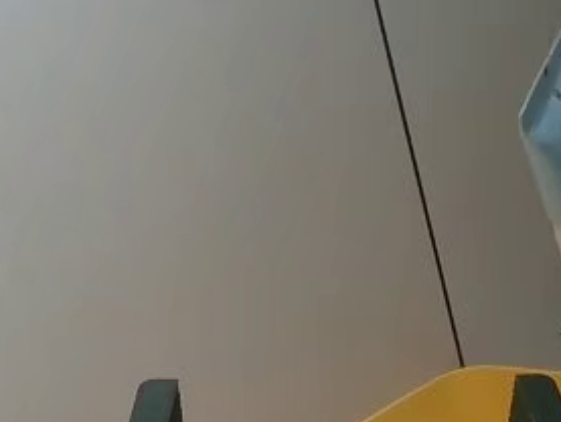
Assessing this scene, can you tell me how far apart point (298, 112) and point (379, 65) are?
0.086 metres

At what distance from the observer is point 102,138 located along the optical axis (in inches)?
18.58

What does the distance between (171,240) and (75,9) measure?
144mm

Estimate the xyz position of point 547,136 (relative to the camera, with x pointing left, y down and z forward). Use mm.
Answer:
(-109, -30, 323)

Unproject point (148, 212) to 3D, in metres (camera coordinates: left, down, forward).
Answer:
(0.079, 0.001, 0.486)

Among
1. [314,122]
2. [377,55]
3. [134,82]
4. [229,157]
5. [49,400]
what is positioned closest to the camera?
[49,400]

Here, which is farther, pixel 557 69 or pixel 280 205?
pixel 280 205

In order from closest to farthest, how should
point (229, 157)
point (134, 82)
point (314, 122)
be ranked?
point (134, 82) → point (229, 157) → point (314, 122)

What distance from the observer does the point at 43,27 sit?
455 mm

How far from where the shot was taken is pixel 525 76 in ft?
2.277

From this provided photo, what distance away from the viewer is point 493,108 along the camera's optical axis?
2.192ft

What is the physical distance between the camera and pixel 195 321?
0.500 metres

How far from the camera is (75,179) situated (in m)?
0.461

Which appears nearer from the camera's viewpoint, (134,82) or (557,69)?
(557,69)

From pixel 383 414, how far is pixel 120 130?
0.923 feet

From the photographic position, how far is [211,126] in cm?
51.3

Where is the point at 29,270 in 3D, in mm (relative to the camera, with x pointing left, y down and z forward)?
(137, 33, 443)

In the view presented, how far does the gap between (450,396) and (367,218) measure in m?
0.162

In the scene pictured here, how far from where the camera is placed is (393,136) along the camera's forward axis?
60.3 cm

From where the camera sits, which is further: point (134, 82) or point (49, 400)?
point (134, 82)

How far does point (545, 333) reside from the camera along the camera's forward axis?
0.698m

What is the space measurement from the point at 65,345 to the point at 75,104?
0.137 metres

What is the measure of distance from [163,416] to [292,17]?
42.3 cm
